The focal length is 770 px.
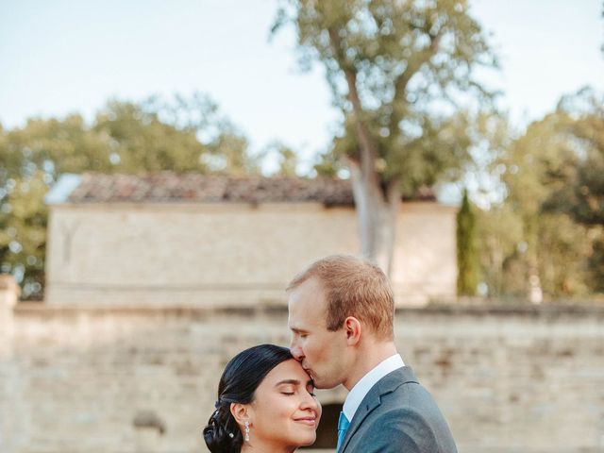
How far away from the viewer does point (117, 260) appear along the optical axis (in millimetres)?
20156

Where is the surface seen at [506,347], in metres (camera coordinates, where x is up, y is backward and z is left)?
(-2.00, -12.66, -3.37)

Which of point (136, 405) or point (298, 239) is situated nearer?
point (136, 405)

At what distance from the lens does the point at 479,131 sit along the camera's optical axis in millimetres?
33688

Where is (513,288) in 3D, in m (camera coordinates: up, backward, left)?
(-2.81, -34.97, -9.65)

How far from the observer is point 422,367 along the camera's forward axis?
12.6 metres

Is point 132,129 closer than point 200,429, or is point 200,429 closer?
point 200,429

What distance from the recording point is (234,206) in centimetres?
1997

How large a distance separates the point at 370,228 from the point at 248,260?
358 centimetres

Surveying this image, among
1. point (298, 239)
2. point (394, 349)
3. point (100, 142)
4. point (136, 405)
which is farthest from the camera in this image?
point (100, 142)

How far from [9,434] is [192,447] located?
2.90 metres

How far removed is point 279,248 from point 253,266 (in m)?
0.85

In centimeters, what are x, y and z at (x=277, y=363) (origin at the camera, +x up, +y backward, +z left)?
(-51, -284, 9)

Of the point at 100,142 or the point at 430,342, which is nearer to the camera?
the point at 430,342

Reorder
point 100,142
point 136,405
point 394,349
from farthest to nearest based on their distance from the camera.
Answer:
point 100,142
point 136,405
point 394,349

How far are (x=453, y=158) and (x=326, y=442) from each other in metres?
8.87

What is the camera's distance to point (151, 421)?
40.7 ft

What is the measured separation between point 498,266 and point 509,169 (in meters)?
4.45

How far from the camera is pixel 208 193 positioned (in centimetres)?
2019

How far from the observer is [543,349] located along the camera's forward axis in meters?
12.7

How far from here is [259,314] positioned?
12734 millimetres

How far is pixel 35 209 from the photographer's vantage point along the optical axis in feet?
95.3

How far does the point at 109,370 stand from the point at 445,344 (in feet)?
18.2
